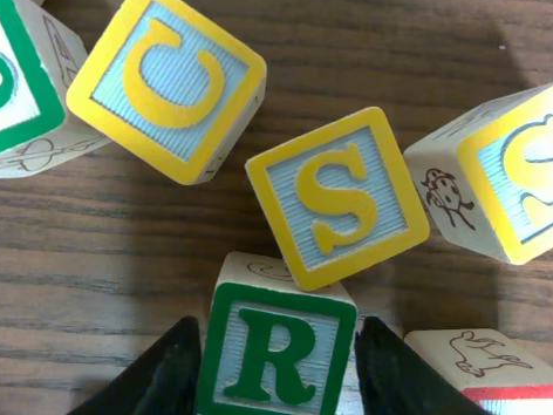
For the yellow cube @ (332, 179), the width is 1.2in.
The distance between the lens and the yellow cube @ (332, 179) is 3.0in.
